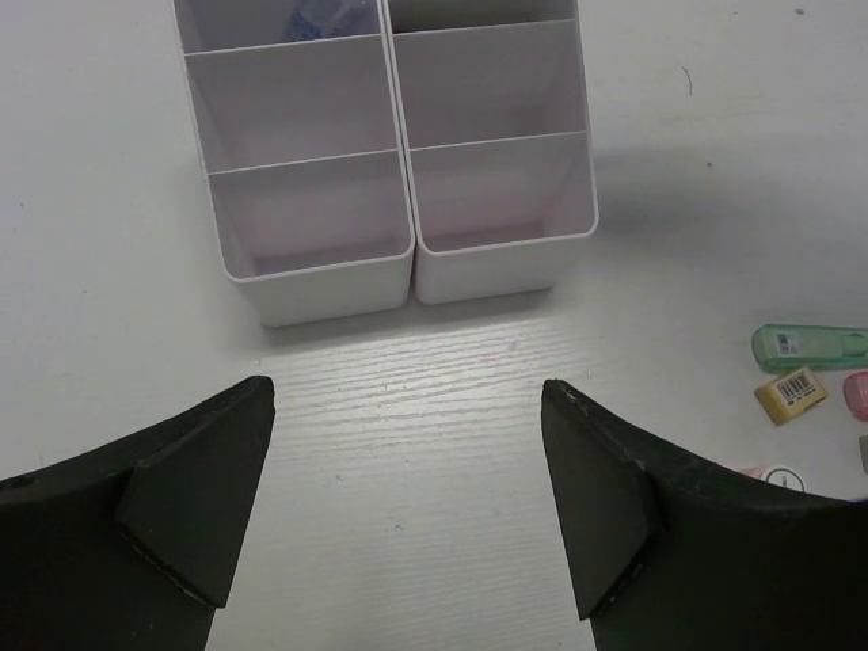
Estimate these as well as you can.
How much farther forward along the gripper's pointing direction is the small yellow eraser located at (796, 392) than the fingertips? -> Approx. 8.9 cm.
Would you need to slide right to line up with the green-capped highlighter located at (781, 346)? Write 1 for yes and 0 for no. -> 1
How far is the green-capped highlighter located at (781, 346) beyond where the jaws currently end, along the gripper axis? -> Approx. 11.5 cm.
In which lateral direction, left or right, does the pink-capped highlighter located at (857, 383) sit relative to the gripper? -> Right.
